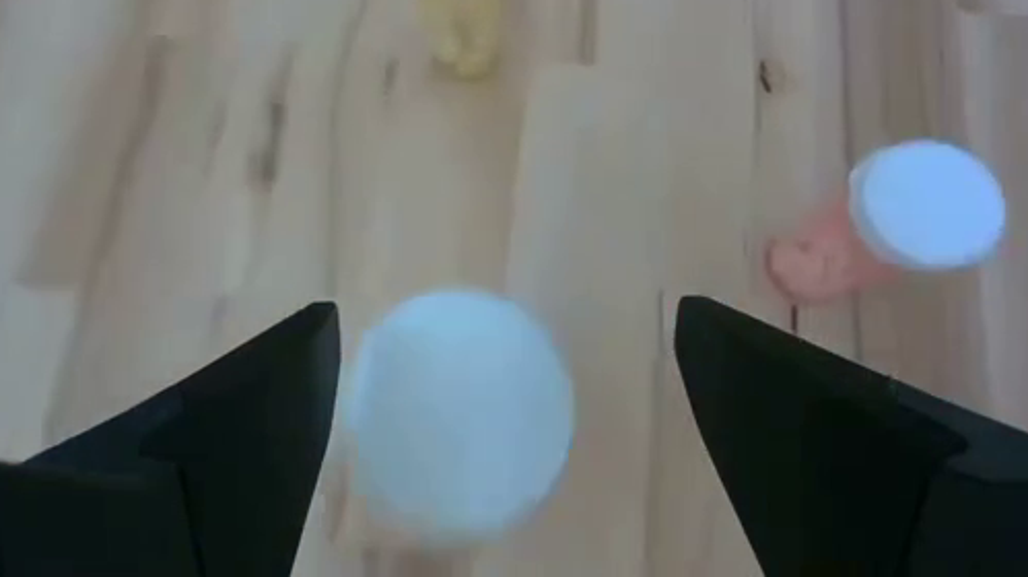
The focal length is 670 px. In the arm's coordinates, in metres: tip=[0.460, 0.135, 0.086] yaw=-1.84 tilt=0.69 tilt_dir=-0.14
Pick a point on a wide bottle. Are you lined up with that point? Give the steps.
Wide bottle: pixel (458, 417)
Going straight down, the gripper lands at: (507, 347)
Error right in the image: about -0.010 m
Error up in the image: about -0.013 m
Image right, in the arm's axes = (cos(yaw), sin(yaw)) = (cos(-1.84), sin(-1.84)) = (-0.266, -0.964)
Image up, in the arm's axes = (-sin(yaw), cos(yaw)) = (0.964, -0.266)
Move = error right * image right + error up * image up = -0.010 * (-0.266, -0.964) + (-0.013) * (0.964, -0.266) = (-0.010, 0.013) m
New position = tip + move = (0.460, 0.135) + (-0.010, 0.013) = (0.450, 0.148) m
Distance to move = sqrt((-0.010)^2 + 0.013^2) = 0.016 m
Lined up (within 0.02 m)? 0.016 < 0.02, so yes
